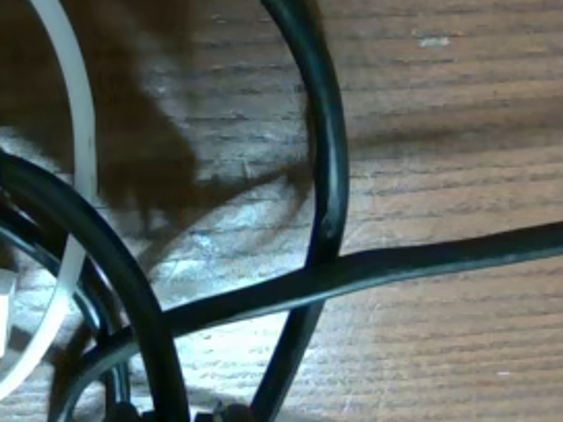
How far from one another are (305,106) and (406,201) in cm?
2.6

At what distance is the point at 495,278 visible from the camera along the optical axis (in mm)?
130

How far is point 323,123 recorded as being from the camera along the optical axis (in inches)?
3.91

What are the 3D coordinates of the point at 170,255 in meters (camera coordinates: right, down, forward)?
(-0.019, 0.007, 0.112)

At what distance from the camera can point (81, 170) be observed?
94 millimetres

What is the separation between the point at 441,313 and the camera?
0.435 feet

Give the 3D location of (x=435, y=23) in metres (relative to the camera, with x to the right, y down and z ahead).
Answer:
(0.021, -0.027, 0.099)

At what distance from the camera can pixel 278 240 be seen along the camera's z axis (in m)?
0.115

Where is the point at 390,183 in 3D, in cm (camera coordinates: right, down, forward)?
(1.7, -0.5, 11.3)

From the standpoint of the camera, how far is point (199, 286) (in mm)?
117

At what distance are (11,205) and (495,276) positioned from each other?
87mm

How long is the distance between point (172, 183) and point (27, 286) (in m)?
0.031

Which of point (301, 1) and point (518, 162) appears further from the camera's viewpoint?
point (518, 162)

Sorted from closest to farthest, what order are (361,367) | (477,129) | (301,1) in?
(301,1) → (477,129) → (361,367)

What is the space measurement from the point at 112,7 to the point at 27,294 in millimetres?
51

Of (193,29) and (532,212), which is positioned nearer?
(193,29)

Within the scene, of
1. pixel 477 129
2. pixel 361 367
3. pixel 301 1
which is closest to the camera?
pixel 301 1

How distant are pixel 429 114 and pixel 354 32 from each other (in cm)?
1.9

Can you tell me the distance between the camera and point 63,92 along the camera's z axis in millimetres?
92

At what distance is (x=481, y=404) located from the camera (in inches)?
5.92

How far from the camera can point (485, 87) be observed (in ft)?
0.350

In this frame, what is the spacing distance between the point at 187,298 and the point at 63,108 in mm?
41

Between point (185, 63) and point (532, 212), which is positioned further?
point (532, 212)
